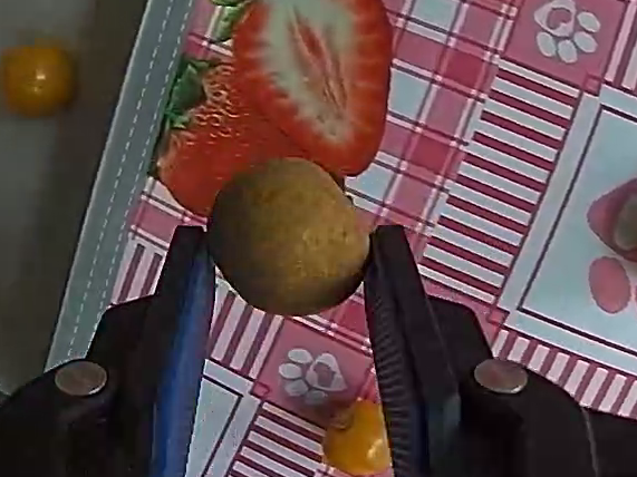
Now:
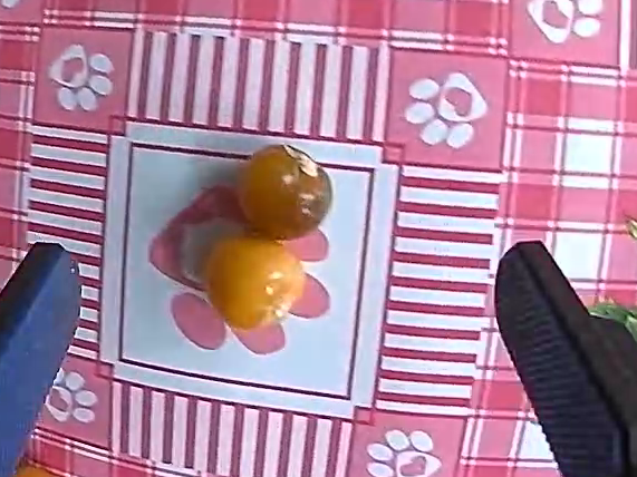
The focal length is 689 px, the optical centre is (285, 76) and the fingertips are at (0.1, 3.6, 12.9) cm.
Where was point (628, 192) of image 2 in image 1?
out of view
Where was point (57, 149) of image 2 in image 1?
[522, 90]
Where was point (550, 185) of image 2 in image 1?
out of view
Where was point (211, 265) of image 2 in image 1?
out of view
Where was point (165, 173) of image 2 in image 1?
[625, 141]
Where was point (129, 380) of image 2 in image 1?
[519, 330]
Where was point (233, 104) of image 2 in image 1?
out of view
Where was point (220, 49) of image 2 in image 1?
out of view
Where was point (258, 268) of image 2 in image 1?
out of view
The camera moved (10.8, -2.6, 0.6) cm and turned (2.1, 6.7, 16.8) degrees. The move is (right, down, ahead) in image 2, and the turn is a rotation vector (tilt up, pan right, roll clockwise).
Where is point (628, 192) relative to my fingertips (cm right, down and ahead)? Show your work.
Match in image 1: out of view, so can't triangulate
Depth: about 15.8 cm
Right of the camera: about 8.7 cm
Down from the camera: about 2.9 cm
From the fingertips = (right, down, depth) - fingertips = (8.7, 2.9, 15.8) - (0.1, 3.6, 12.9) = (8.6, -0.7, 2.9) cm
Is that point where the fingertips would close? no
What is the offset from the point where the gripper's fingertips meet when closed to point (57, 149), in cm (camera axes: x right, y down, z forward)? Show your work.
Match in image 1: (522, 90)
Lens distortion: small
Without the rotation = (522, 90) rotated by (-2.1, -6.7, -16.8) degrees = (434, 59)
Parallax in x = 434 - 57 = 377 px
Pixels from centre = 434 - 285 = 149 px
Depth = (focal length * move right - pixels from centre * move ahead) / parallax = (689 * 10.8 - 149 * 0.6) / 377 = (7441.2 - 89.4) / 377 = 7351.8 / 377 = 19.5 cm
Right of the camera: about -6.7 cm
Down from the camera: about 2.2 cm
From the fingertips = (right, down, depth) - fingertips = (-6.7, 2.2, 19.5) - (0.1, 3.6, 12.9) = (-6.8, -1.4, 6.6) cm
Is that point where the fingertips would close? no
